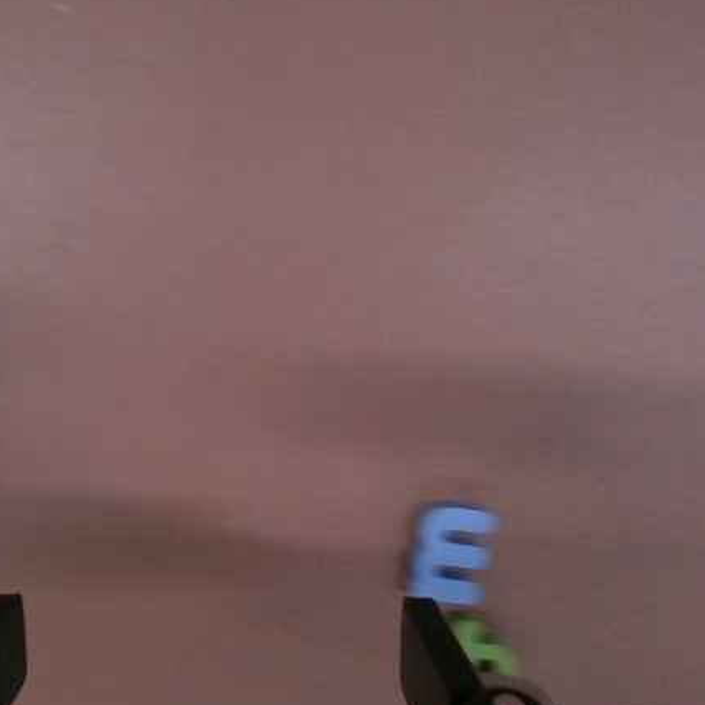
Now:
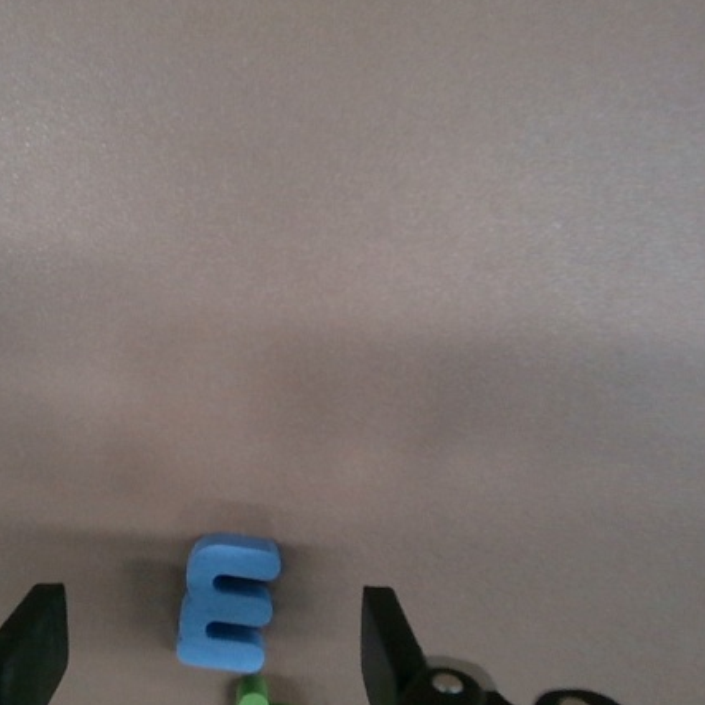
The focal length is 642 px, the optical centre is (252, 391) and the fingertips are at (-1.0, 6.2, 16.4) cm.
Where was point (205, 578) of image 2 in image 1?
[431, 532]
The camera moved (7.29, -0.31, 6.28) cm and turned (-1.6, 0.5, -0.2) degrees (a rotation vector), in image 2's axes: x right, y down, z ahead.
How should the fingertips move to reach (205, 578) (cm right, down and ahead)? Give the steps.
In image 1: (431, 532)
Lens distortion: small
Corrected for the turn = (431, 532) rotated by (1.6, -0.5, 0.2) degrees = (424, 514)
Disparity in x = 424 - 205 = 219 px
Pixels from centre = 424 - 252 = 172 px
Depth = (focal length · move right - pixels from centre · move ahead) / disparity = (642 · 7.29 - 172 · 6.28) / 219 = (4680.18 - 1080.16) / 219 = 3600.02 / 219 = 16.4 cm
Right of the camera = (x - centre x) · depth / focal length = (205 - 252) · 16.4 / 642 = -1.2 cm
Down from the camera = (y - centre y) · depth / focal length = (578 - 391) · 16.4 / 642 = 4.8 cm
From the fingertips = (right, down, depth) - fingertips = (-1.2, 4.8, 16.4) - (-1.0, 6.2, 16.4) = (-0.2, -1.4, 0.0) cm
Would the fingertips close on that exact spot? maybe
